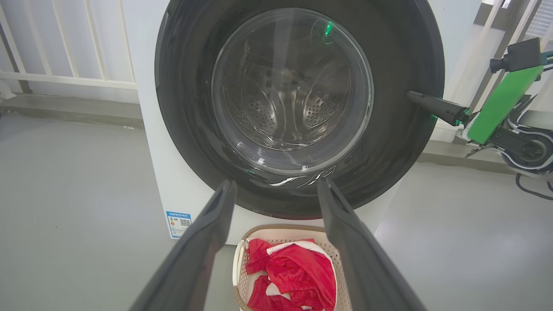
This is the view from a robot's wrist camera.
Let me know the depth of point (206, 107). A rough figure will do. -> It's 0.41 meters away.
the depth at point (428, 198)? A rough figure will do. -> That's 0.96 meters.
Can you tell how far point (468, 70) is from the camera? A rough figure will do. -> Close to 1.20 meters.
